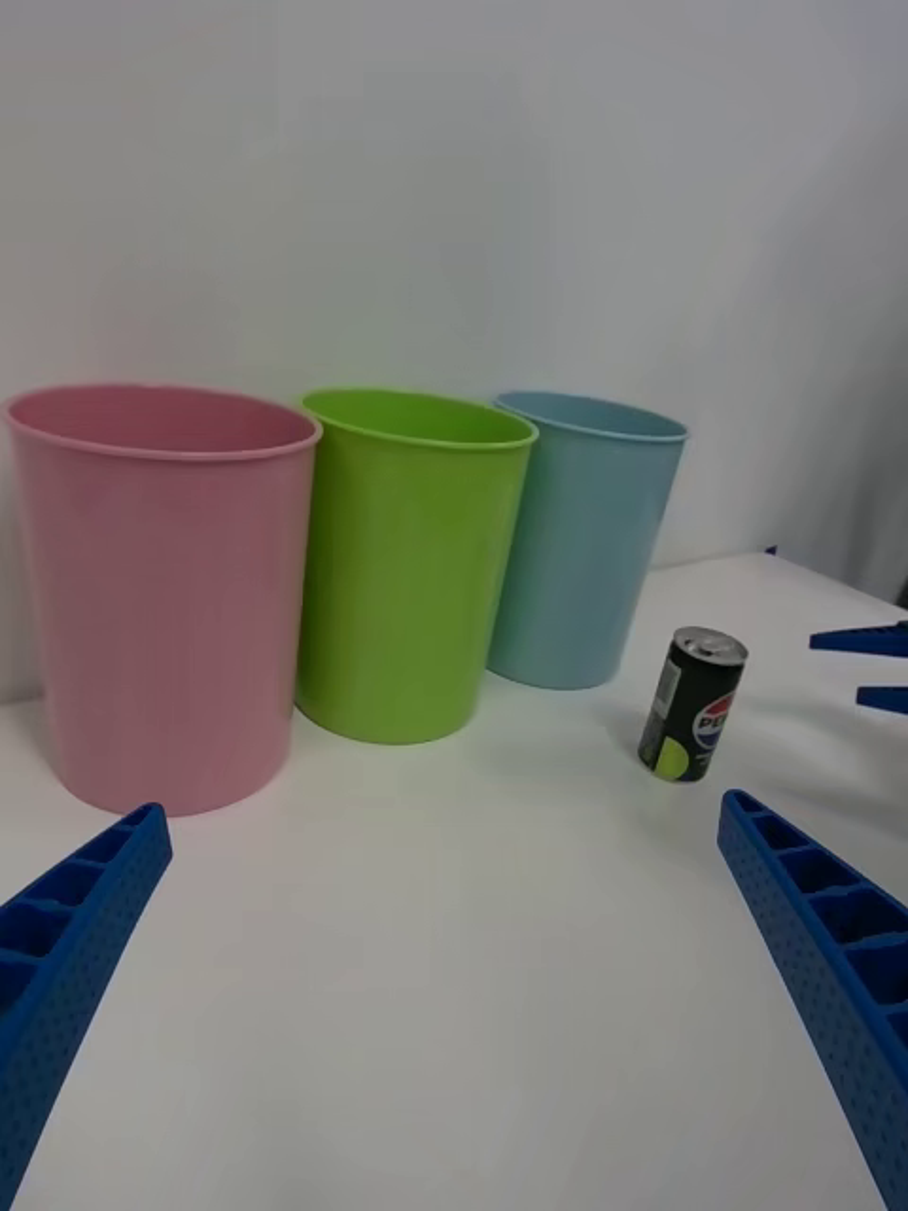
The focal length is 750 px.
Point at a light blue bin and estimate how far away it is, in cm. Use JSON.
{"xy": [596, 494], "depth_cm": 55.4}
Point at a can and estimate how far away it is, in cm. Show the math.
Position in the image: (698, 684)
Edge pixels: (666, 779), (715, 630)
Size in pixels = sqrt((715 - 666)^2 + (779 - 630)^2) = 157 px
Real size ≈ 11.0 cm
Distance = focal length * real size / size in pixels = 750 * 11.0 / 157 = 52.5 cm
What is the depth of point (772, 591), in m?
0.90
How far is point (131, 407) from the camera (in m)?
0.46
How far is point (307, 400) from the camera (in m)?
0.53
